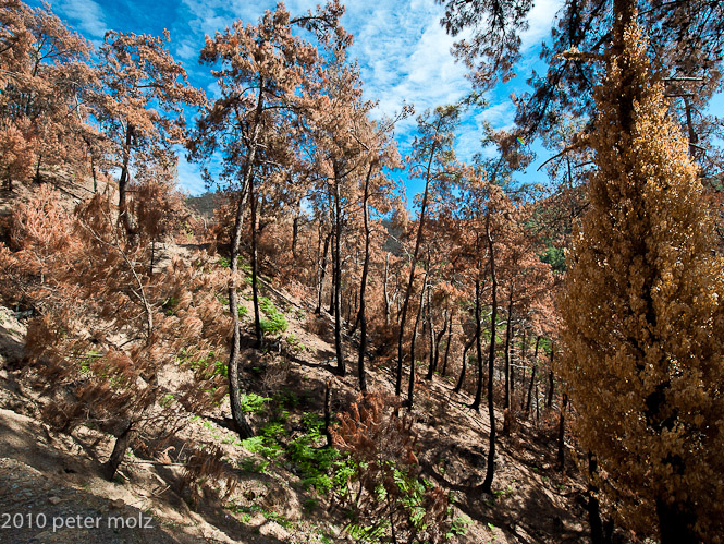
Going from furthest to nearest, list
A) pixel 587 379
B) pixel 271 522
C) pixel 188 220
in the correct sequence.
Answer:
pixel 188 220 → pixel 271 522 → pixel 587 379

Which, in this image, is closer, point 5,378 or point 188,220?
point 5,378

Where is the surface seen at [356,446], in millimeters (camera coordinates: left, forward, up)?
(88, 6227, -3499)

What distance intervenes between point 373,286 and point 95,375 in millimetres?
27865

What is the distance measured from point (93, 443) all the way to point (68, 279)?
269 centimetres

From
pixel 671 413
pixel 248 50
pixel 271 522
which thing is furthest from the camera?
pixel 248 50

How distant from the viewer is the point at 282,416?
1056 cm

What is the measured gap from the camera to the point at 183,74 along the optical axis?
41.0ft

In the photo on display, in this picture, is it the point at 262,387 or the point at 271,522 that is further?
the point at 262,387

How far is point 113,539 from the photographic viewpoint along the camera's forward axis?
328cm

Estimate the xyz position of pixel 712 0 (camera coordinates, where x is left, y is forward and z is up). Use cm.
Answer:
(-577, 475, 445)

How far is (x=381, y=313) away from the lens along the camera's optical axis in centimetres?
2460

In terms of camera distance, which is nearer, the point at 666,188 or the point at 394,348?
the point at 666,188

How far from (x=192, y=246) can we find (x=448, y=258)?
16.8 metres

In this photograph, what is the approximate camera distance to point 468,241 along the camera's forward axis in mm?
13365

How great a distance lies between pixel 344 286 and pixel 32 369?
27.0 metres

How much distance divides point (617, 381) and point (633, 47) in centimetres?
484

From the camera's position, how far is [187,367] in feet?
16.2

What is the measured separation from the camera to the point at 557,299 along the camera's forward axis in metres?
4.68

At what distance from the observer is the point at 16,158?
1374cm

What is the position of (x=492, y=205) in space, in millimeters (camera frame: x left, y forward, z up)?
(-5032, 11555, 2543)

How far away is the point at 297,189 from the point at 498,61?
7.93 meters

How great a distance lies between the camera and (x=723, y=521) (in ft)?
10.6
